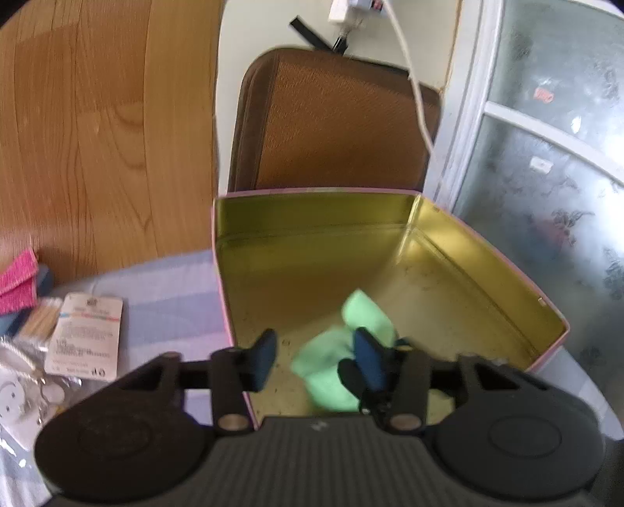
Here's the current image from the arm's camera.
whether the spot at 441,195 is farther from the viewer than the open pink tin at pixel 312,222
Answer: Yes
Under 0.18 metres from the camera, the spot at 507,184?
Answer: No
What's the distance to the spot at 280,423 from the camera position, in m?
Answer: 0.061 metres from the camera.
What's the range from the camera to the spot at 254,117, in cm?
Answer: Roughly 31.0 centimetres.
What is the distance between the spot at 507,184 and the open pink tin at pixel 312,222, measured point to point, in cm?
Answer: Around 33.0 centimetres.
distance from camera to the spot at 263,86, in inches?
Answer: 11.3 inches.
